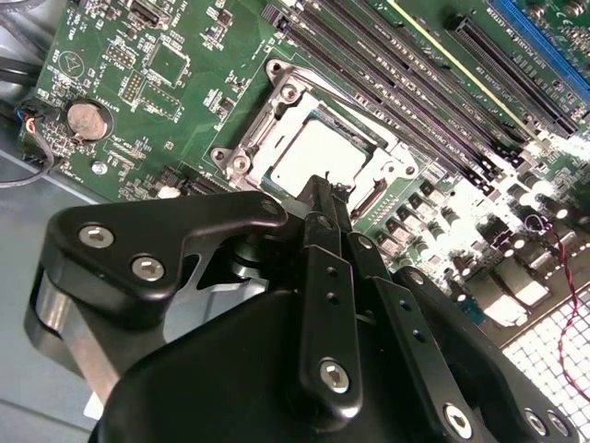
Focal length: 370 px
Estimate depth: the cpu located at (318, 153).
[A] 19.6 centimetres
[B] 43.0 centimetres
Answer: [A] 19.6 centimetres
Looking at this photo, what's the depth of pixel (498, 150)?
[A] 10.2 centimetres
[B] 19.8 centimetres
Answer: [B] 19.8 centimetres
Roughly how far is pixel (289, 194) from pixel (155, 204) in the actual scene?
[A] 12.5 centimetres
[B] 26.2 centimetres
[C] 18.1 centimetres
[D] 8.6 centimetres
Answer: [A] 12.5 centimetres
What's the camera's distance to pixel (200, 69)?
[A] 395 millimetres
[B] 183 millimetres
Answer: [B] 183 millimetres
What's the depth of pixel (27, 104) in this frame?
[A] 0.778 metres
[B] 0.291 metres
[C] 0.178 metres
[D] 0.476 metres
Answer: [C] 0.178 metres
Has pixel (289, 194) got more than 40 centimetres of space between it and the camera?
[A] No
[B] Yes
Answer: [A] No
